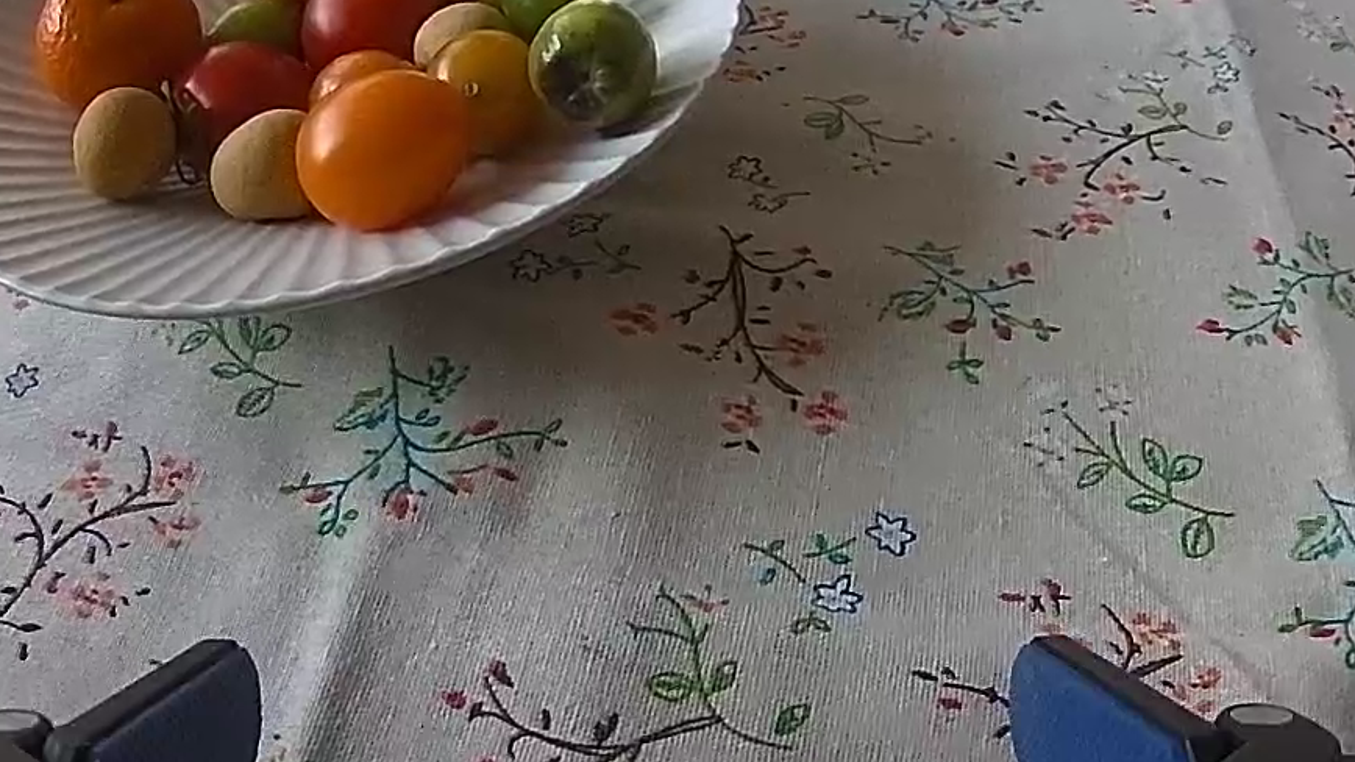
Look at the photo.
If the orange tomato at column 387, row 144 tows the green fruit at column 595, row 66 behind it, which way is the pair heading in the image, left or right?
left
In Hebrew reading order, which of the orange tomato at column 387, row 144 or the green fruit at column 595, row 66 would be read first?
the green fruit
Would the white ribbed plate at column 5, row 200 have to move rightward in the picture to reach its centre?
yes
